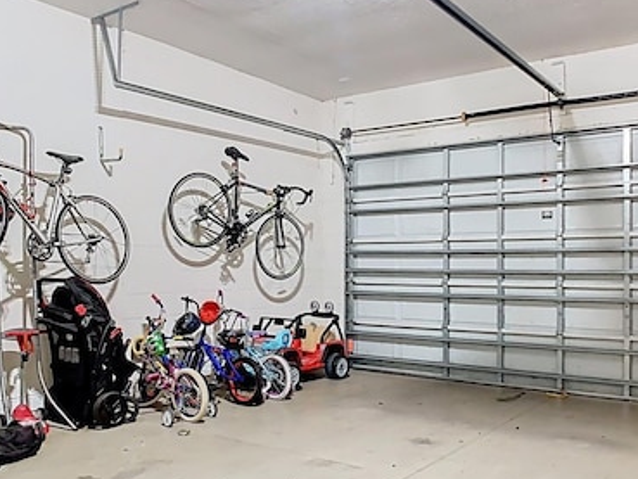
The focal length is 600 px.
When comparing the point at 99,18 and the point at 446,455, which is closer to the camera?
the point at 446,455

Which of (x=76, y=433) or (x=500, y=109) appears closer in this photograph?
(x=76, y=433)

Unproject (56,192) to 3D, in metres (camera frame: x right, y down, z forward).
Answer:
(-1.99, -0.35, 4.95)

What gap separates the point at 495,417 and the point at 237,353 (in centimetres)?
218

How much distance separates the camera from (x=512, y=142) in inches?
230

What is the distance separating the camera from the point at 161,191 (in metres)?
5.69

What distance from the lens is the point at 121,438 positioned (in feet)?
13.7

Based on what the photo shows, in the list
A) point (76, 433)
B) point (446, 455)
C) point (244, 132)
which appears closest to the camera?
point (446, 455)

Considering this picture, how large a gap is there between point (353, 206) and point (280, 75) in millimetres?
1672

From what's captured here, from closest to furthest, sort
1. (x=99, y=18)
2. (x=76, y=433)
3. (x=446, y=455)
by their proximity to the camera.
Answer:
(x=446, y=455) → (x=76, y=433) → (x=99, y=18)

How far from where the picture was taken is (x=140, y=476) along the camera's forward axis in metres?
3.41

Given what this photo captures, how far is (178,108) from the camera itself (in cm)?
587

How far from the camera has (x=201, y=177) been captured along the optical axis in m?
6.00

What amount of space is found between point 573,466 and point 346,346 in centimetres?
350

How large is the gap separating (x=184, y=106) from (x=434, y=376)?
368 centimetres

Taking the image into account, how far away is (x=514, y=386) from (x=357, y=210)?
8.75 ft

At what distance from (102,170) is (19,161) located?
637 mm

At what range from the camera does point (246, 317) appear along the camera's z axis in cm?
633

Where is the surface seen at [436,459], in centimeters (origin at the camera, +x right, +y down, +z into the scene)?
(70, 131, 351)

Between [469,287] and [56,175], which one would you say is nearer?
[56,175]

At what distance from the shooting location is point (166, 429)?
4386 millimetres

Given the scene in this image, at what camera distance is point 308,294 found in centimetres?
711

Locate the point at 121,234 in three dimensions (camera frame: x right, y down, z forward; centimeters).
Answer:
(-163, -4, 533)
